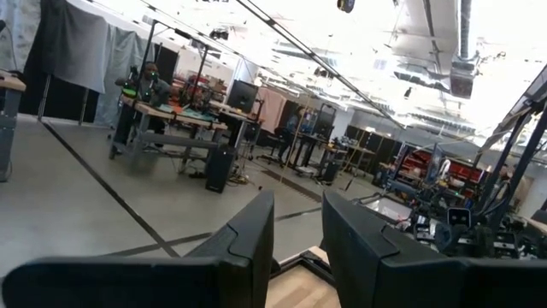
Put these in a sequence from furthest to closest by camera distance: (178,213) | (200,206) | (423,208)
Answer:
1. (200,206)
2. (178,213)
3. (423,208)

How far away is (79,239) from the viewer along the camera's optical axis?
198.0 cm

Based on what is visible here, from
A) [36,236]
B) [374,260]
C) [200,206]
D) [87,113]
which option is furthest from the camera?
[87,113]

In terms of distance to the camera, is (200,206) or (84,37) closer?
(200,206)

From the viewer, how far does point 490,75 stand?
405.4 cm

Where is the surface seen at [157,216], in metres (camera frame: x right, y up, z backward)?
(-1.149, -0.583, -2.693)

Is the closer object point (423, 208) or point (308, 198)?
point (423, 208)

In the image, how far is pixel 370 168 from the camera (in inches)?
228.28

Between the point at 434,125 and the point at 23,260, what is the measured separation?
595.7 cm

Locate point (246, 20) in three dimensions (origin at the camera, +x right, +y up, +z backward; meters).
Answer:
(-0.559, 2.629, -5.355)

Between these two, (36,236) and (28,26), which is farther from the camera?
(28,26)

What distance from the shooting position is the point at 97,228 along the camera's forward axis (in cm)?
217.0

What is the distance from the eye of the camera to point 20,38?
11.198 feet

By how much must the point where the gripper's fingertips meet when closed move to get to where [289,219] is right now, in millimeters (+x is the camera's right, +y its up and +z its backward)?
(181, -844, -3681)

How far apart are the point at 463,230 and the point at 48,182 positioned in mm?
3254

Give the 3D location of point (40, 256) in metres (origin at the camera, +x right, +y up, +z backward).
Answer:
(-1.469, -0.625, -1.712)

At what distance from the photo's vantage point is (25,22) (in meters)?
3.39

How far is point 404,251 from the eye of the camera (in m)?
0.06

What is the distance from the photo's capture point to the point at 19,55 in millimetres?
3440

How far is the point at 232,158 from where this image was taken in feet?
13.07

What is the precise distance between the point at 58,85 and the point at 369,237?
5.44 meters

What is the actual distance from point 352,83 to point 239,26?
254.8cm

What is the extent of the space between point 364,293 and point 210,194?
12.446 ft

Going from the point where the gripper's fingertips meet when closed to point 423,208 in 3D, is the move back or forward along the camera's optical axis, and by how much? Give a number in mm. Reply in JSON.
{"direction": "forward", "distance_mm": 1548}

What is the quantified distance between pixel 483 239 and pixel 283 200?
4.00 m

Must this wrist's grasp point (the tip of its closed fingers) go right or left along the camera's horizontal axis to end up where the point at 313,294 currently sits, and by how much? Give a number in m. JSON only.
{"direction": "right", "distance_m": 0.095}

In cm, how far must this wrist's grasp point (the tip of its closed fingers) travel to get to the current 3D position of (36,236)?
246.0
